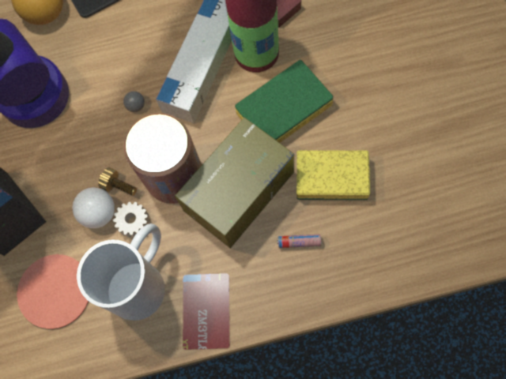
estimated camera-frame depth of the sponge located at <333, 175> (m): 0.773
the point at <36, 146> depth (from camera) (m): 0.835
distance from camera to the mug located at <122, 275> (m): 0.772
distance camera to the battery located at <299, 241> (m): 0.761
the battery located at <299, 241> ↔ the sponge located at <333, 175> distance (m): 0.088
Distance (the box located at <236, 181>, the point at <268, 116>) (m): 0.111
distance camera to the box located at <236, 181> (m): 0.735
